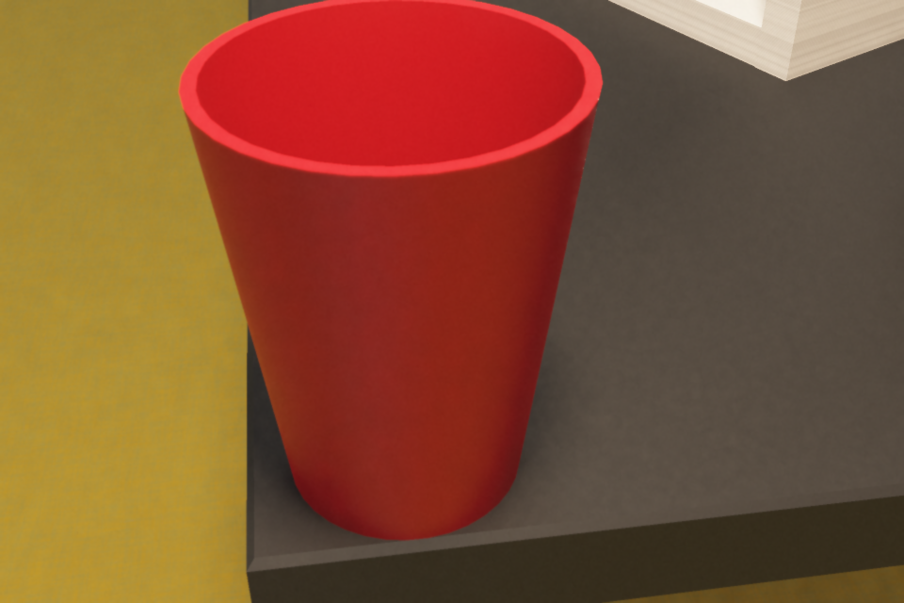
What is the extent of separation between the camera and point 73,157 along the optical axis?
2059 mm

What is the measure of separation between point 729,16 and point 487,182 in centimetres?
30.6

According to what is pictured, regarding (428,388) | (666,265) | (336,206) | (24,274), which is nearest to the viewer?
(336,206)

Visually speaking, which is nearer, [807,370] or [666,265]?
[807,370]

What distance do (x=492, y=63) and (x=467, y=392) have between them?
7.3cm

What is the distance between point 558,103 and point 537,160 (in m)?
0.042

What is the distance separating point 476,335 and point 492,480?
4.9 centimetres

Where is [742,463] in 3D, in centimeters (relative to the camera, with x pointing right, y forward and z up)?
(7.0, 26.2, -3.9)

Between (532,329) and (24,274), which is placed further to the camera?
(24,274)

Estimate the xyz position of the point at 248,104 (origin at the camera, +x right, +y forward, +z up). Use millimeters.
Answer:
(-43, 227, 41)

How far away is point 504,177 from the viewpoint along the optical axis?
0.181m

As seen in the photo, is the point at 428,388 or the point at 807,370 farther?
the point at 807,370

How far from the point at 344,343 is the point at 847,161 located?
0.811ft

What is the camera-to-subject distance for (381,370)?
0.205 m

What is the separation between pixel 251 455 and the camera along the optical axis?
10.43 inches

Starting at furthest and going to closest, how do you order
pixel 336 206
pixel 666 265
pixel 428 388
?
pixel 666 265 > pixel 428 388 > pixel 336 206

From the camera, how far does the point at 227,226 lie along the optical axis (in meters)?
0.201

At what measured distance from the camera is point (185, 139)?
2.117 meters

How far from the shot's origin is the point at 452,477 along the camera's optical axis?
23.1 centimetres

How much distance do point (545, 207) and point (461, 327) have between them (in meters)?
0.027

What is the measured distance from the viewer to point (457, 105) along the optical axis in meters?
0.244

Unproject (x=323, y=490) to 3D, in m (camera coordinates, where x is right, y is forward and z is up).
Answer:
(-0.028, 0.239, -0.042)

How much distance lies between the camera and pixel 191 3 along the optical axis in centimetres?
269.6
